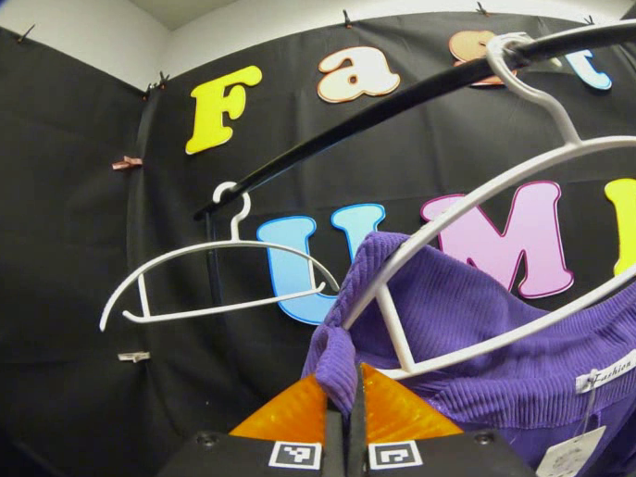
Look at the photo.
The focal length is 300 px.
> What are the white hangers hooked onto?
The white hangers are hooked onto a black rail.
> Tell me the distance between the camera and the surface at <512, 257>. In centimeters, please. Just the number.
54.7
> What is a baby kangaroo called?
A joey
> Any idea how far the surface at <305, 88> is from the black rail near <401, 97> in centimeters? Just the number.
71.1
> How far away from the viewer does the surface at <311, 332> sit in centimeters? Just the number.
70.7
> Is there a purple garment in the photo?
Yes, there is a purple ribbed garment in the photo.
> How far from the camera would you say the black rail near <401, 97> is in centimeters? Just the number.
18.5
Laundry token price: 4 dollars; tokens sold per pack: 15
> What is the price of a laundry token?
4 dollars
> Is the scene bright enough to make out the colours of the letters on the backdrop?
Yes, the lighting is bright enough to see the letters' colours clearly.
